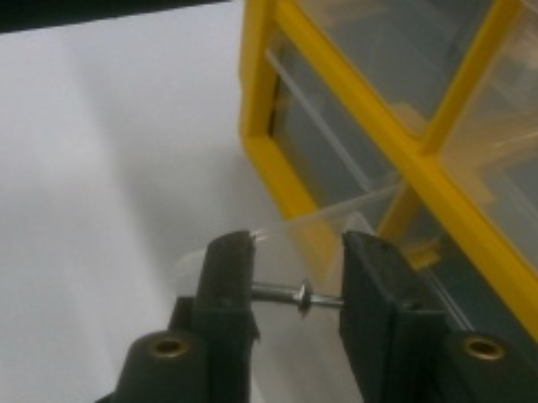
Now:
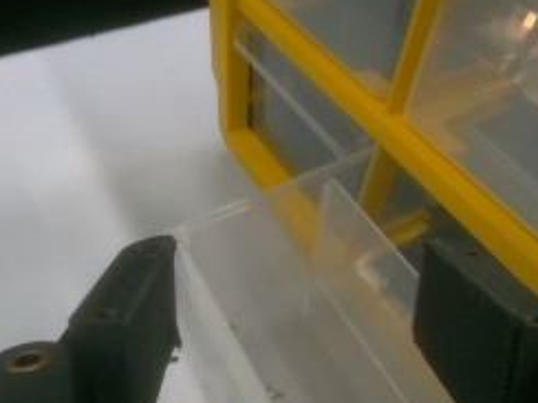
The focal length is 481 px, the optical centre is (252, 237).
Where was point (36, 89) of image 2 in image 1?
[52, 70]
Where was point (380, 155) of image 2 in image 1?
[406, 191]
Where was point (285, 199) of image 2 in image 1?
[308, 228]
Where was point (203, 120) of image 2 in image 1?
[221, 119]
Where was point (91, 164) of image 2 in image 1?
[104, 155]
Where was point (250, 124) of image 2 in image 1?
[270, 131]
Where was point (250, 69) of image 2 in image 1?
[277, 79]
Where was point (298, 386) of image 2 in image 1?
out of view
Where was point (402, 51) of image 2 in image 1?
[445, 94]
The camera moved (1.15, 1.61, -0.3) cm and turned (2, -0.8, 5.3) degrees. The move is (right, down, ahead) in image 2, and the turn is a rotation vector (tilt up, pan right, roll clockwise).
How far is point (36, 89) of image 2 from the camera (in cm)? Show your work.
Match in image 1: (52, 70)
Lens distortion: small
Without the rotation = (52, 70) rotated by (-2, 0.8, -5.3) degrees = (48, 108)
Disparity in y = 108 − 89 = 19 px
Pixels from centre = 108 − 237 = -129 px
Depth = (focal length × move down − pixels from centre × move ahead) / disparity = (481 × 1.61 − (-129) × (-0.3)) / 19 = (774.41 − 38.7) / 19 = 735.71 / 19 = 38.7 cm
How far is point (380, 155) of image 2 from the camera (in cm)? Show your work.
Match in image 1: (406, 191)
Lens distortion: small
Without the rotation = (406, 191) rotated by (-2, 0.8, -5.3) degrees = (409, 193)
Disparity in y = 193 − 155 = 38 px
Pixels from centre = 193 − 237 = -44 px
Depth = (focal length × move down − pixels from centre × move ahead) / disparity = (481 × 1.61 − (-44) × (-0.3)) / 38 = (774.41 − 13.2) / 38 = 761.21 / 38 = 20.0 cm
